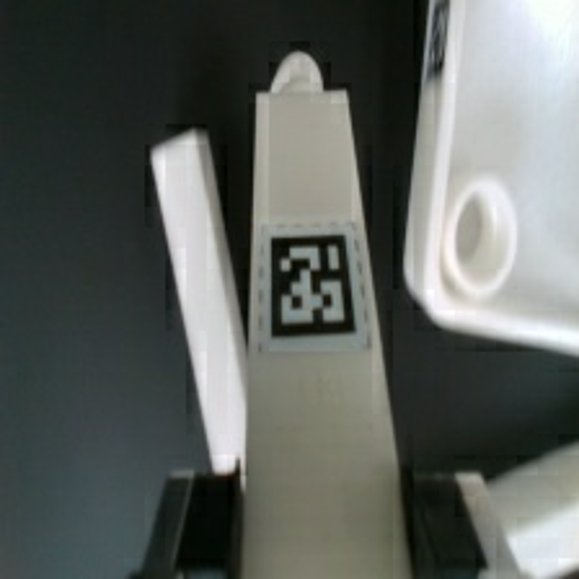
Let's figure out how wide the round corner socket seen at (479, 239) is.
A. 7.1 centimeters B. 3.4 centimeters
-> B. 3.4 centimeters
Checking: how far is the round corner socket seen at (479, 239) from my camera right now?
A. 11.7 centimeters B. 21.2 centimeters
-> B. 21.2 centimeters
